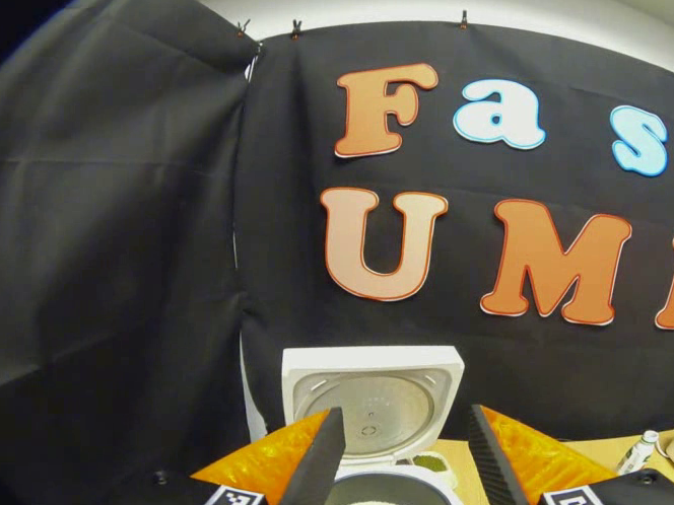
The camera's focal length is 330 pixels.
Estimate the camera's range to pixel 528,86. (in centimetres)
62.1 centimetres

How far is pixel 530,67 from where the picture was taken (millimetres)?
614 millimetres

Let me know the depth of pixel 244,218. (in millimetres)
898 millimetres

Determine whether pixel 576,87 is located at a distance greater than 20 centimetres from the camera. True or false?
true

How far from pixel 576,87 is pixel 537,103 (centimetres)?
14.3 centimetres

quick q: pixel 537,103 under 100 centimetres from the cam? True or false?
true

